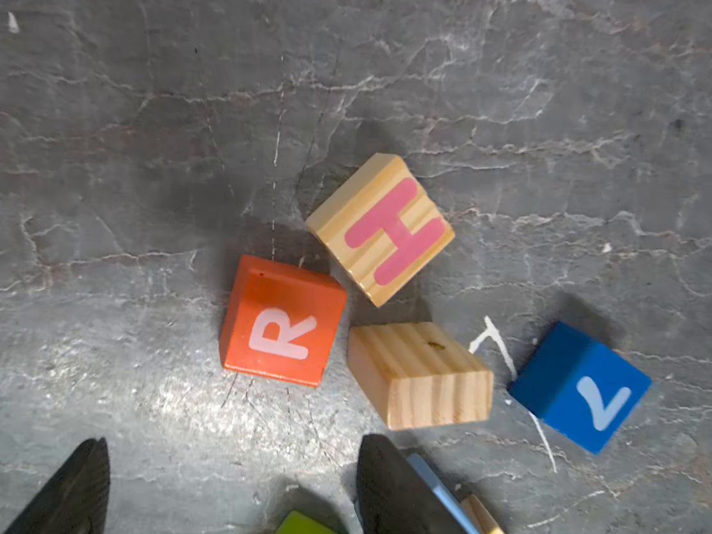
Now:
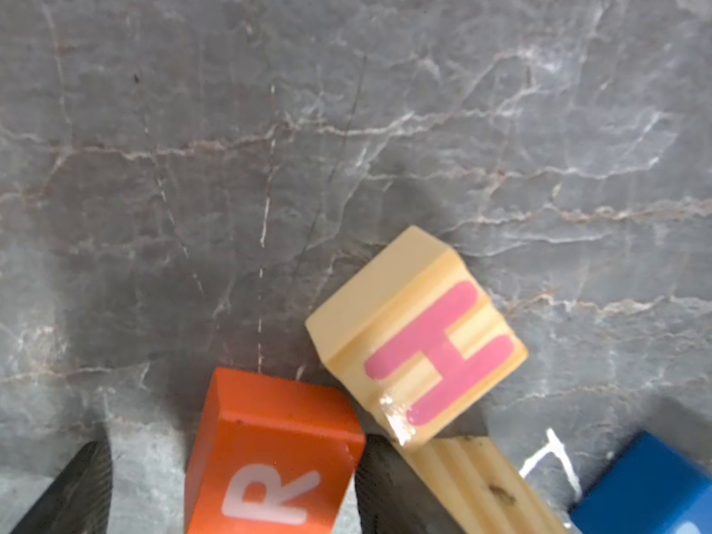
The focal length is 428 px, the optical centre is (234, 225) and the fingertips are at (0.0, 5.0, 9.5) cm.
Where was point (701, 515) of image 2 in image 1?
[595, 370]
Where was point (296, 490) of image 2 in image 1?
[300, 331]
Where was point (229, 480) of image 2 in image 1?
[254, 320]
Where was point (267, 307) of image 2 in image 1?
[278, 210]
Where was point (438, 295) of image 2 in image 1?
[391, 187]
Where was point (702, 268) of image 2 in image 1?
[584, 192]
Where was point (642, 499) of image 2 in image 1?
[554, 363]
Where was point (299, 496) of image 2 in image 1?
[302, 336]
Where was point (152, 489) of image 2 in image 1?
[195, 349]
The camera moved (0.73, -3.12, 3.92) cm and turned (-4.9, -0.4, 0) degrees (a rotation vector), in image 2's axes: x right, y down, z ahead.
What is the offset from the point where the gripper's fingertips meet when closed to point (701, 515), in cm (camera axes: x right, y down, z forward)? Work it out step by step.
Same point in image 1: (595, 370)
Lens distortion: small
Without the rotation = (595, 370) rotated by (4.9, 0.4, 0) degrees = (591, 331)
Disparity in y = 331 - 515 = -184 px
Pixels from centre = 331 - 225 = 106 px
Depth = (focal length × move down - pixels from centre × move ahead) / disparity = (428 × (-3.12) - 106 × 3.92) / (-184) = (-1335.36 - 415.52) / (-184) = -1750.88 / (-184) = 9.5 cm
Right of the camera ≈ 10.4 cm
Down from the camera ≈ 6.1 cm
From the fingertips = (right, down, depth) - fingertips = (10.4, 6.1, 9.5) - (0.0, 5.0, 9.5) = (10.4, 1.1, 0.0) cm
Is that point where the fingertips would close? no
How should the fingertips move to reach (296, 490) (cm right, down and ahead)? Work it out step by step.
Same point in image 1: (300, 331)
Lens distortion: small
Without the rotation = (300, 331) rotated by (4.9, 0.4, 0) degrees = (302, 293)
Disparity in y = 293 - 490 = -197 px
Pixels from centre = 293 - 225 = 68 px
Depth = (focal length × move down - pixels from centre × move ahead) / disparity = (428 × (-3.12) - 68 × 3.92) / (-197) = (-1335.36 - 266.56) / (-197) = -1601.92 / (-197) = 8.1 cm
Right of the camera ≈ 1.2 cm
Down from the camera ≈ 4.8 cm
From the fingertips = (right, down, depth) - fingertips = (1.2, 4.8, 8.1) - (0.0, 5.0, 9.5) = (1.2, -0.2, -1.4) cm
Is that point where the fingertips would close? yes
